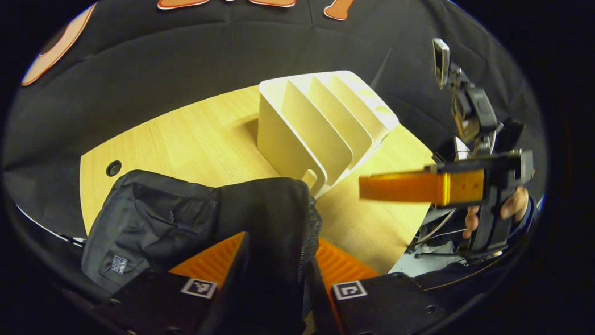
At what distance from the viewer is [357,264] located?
0.094 meters

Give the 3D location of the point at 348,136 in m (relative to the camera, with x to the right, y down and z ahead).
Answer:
(0.124, -0.083, 0.420)

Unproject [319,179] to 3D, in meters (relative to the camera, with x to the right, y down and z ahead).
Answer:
(0.040, 0.024, 0.319)

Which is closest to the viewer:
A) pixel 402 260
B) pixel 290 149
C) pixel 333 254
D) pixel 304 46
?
pixel 333 254

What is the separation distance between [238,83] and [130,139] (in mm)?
429

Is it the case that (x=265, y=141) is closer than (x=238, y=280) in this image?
No

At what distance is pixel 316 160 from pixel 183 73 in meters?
0.461

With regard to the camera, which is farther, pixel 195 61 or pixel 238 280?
pixel 195 61

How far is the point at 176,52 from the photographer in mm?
295

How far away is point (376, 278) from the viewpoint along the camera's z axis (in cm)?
6.7

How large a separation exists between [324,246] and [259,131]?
348 millimetres

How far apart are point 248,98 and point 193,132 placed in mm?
250

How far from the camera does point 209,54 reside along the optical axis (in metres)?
0.378

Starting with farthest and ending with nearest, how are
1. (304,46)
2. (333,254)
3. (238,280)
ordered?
1. (304,46)
2. (333,254)
3. (238,280)

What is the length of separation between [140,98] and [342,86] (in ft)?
1.913

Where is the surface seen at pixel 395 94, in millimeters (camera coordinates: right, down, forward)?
(597, -478, 886)

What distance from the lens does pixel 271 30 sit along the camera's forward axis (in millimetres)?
411

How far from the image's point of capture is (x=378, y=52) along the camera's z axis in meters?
0.612

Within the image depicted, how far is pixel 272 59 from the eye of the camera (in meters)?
0.530

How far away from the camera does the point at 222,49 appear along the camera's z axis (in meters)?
0.387

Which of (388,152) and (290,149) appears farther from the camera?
(388,152)

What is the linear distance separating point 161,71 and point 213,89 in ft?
0.709

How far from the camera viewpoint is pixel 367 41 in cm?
54.1
